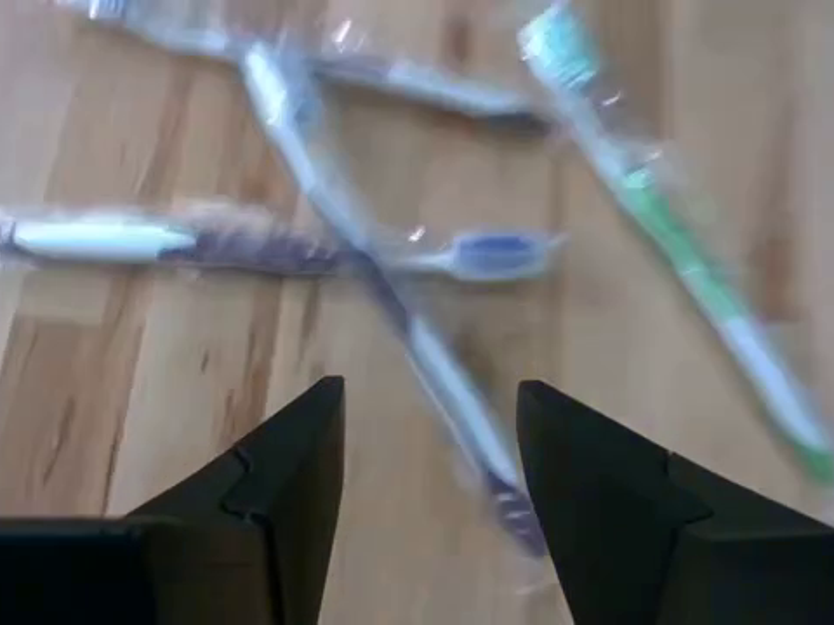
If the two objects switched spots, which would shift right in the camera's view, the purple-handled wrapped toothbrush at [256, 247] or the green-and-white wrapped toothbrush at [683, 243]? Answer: the purple-handled wrapped toothbrush
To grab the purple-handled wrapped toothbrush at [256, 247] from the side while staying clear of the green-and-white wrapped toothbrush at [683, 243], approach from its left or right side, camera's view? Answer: left
